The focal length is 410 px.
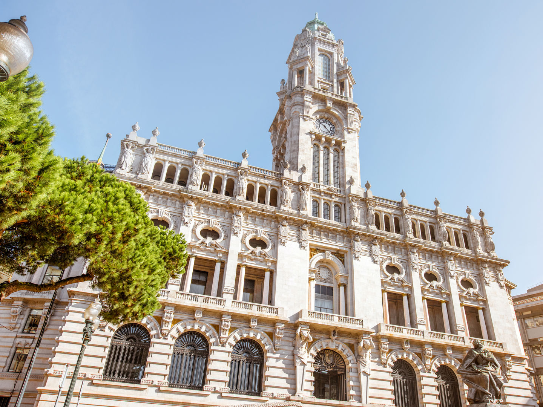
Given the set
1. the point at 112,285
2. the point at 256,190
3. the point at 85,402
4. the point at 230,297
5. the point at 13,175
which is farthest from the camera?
the point at 256,190

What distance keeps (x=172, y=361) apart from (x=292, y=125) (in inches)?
988

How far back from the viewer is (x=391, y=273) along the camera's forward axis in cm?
3504

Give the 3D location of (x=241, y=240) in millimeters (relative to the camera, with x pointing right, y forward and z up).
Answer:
(-2306, 32040, -2877)

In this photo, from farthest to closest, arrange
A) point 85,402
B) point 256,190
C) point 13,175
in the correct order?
point 256,190, point 85,402, point 13,175

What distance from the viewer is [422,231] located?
126 ft

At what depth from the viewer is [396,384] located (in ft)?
95.4

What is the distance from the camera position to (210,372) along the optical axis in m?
26.0

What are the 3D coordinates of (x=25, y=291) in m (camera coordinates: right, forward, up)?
(-17.06, 29.18, -6.12)

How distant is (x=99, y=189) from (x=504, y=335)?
33135mm

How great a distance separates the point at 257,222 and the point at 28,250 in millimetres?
18623

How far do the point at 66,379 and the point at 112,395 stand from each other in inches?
104

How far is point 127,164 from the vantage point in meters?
32.3

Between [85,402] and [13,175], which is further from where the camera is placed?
[85,402]

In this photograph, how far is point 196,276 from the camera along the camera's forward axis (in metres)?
31.1

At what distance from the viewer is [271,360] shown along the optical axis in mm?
27202

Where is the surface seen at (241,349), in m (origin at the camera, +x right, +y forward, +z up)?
(-1.98, 27.51, -9.76)

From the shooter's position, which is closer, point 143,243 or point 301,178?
point 143,243

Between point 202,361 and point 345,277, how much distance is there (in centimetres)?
1310

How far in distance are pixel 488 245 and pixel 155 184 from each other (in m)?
30.5

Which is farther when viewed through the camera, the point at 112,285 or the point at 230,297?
the point at 230,297

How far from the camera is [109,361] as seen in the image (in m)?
25.3

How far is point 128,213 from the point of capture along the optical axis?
18169 millimetres
